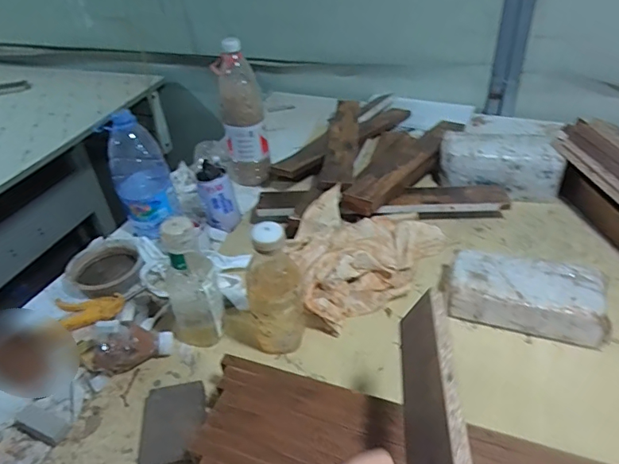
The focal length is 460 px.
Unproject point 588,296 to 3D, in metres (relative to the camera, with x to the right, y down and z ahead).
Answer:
(0.382, 0.089, 0.636)

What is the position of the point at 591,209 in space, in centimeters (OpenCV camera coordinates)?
(51.5, -4.1, 84.7)

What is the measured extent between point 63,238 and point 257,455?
1.622 m

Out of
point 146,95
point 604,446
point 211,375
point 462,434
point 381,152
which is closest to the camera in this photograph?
point 462,434

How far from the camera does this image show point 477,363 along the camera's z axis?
62.7 cm

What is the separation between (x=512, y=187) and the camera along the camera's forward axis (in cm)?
90.2

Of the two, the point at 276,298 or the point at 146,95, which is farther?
the point at 146,95

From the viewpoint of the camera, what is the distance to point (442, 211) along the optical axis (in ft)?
2.814

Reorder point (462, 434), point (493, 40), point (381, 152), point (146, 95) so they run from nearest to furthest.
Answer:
point (462, 434) → point (381, 152) → point (493, 40) → point (146, 95)

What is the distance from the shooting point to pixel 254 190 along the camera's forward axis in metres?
1.038

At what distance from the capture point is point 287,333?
2.111ft

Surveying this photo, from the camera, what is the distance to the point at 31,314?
804 mm

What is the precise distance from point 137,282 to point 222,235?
0.595 feet

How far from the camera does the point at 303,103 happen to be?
1349 mm

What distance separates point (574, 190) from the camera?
894 mm

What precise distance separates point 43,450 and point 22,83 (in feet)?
4.810

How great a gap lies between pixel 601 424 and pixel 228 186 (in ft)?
2.207

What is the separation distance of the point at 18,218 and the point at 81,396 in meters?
1.257

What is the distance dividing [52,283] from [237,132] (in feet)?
1.502

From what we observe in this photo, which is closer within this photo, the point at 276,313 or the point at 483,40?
the point at 276,313

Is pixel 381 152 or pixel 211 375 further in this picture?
pixel 381 152

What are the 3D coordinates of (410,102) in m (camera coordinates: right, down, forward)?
(0.277, -0.356, 1.273)

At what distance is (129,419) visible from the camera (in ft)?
2.012
